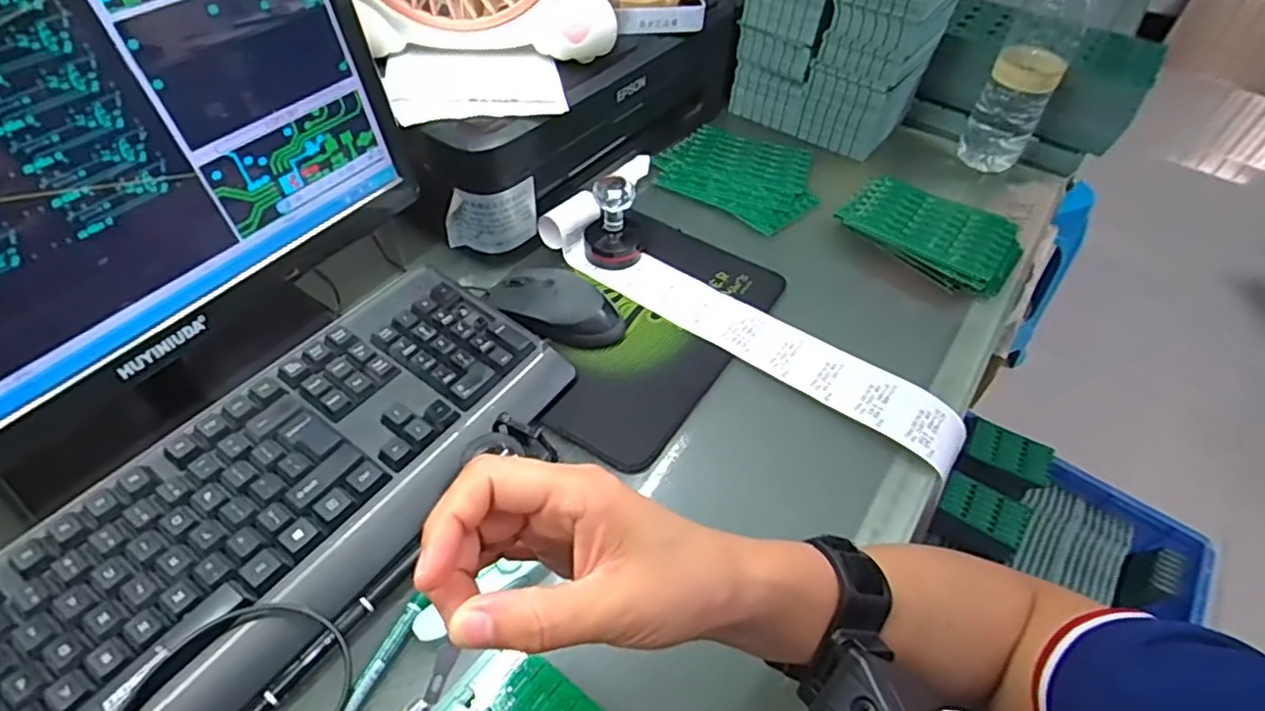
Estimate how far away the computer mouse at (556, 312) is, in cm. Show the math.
Edge pixels: (510, 274), (620, 341)
Real size: about 10.5 cm
Size in pixels = sqrt((620 - 510)^2 + (341 - 274)^2) = 129 px
Focal length: about 640 px
Depth = focal length * real size / size in pixels = 640 * 10.5 / 129 = 52.1 cm
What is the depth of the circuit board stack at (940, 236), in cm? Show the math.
Edge pixels: (844, 205), (1016, 266)
Real size: about 17.4 cm
Size in pixels = sqrt((1016 - 844)^2 + (266 - 205)^2) = 182 px
Depth = focal length * real size / size in pixels = 640 * 17.4 / 182 = 61.2 cm
